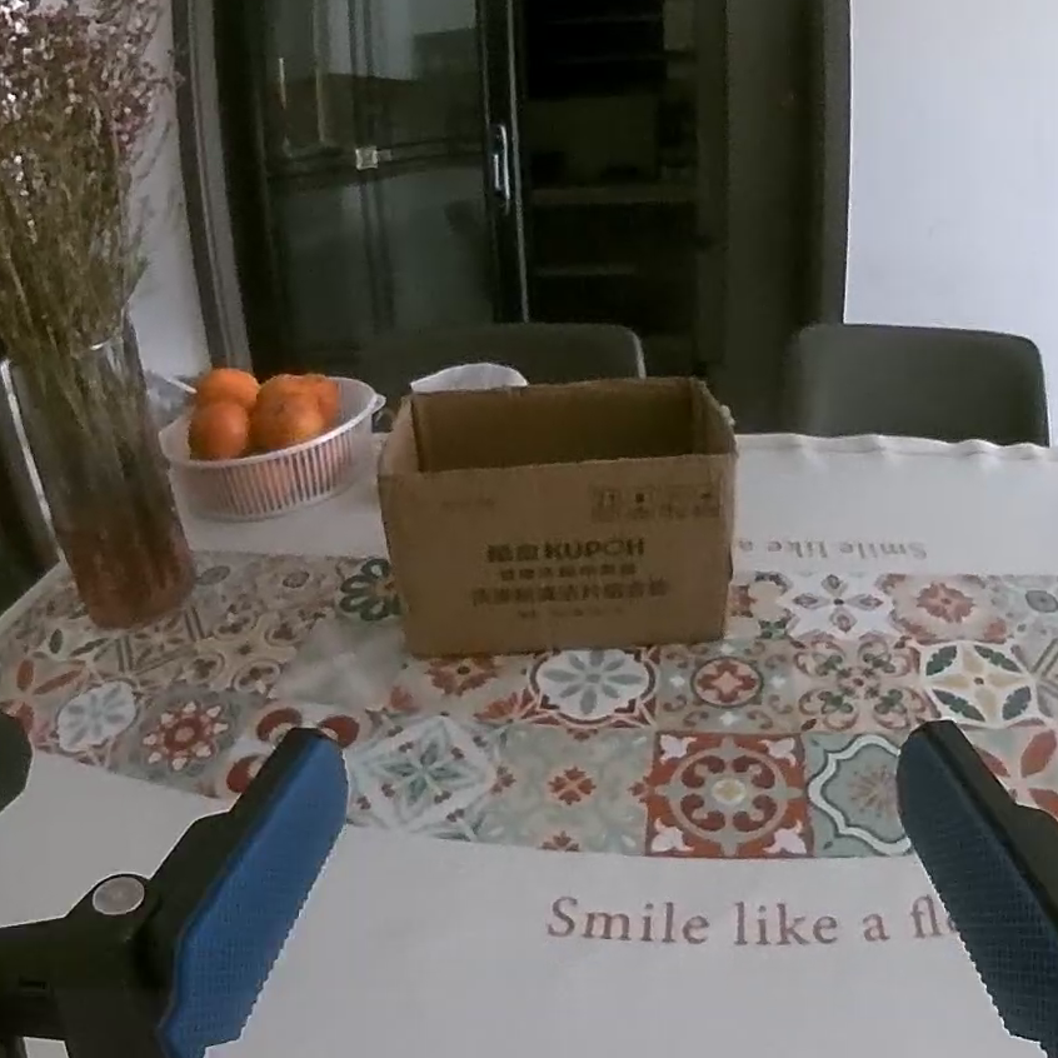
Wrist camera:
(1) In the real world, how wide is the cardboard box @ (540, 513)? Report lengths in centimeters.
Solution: approximately 22.7 centimeters
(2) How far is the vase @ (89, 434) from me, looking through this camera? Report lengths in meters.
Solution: approximately 0.507 meters
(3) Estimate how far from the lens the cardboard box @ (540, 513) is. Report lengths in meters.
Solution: approximately 0.487 meters
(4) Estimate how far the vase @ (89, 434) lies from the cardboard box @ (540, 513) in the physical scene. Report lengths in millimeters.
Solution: approximately 378 millimeters
